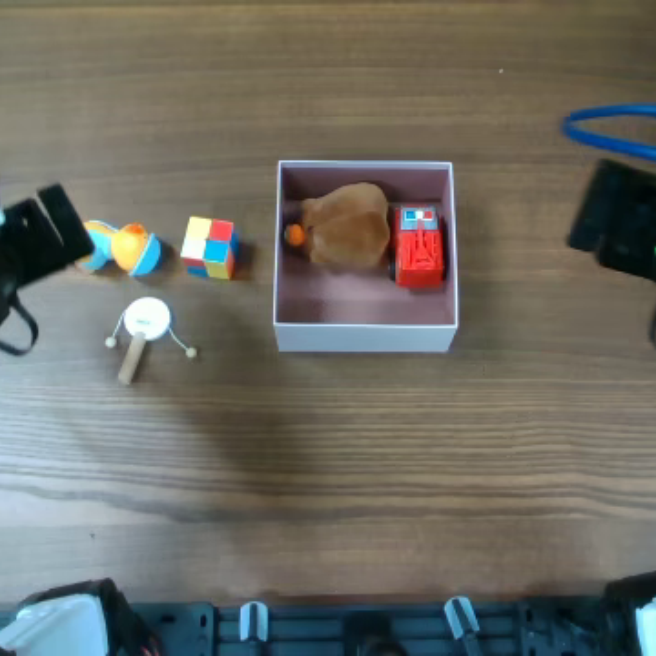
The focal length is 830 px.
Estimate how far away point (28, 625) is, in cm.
58.6
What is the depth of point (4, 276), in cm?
61.7
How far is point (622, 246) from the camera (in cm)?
57.9
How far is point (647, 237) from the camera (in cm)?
56.9
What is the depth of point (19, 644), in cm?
53.5
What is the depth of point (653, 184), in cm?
55.9
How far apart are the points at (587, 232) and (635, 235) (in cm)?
3.8
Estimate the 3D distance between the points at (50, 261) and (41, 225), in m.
0.03
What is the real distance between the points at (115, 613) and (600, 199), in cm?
51.0
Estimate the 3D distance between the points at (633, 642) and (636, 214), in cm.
36.1
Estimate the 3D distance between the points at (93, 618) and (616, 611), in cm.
43.2
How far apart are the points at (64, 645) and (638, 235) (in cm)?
50.3
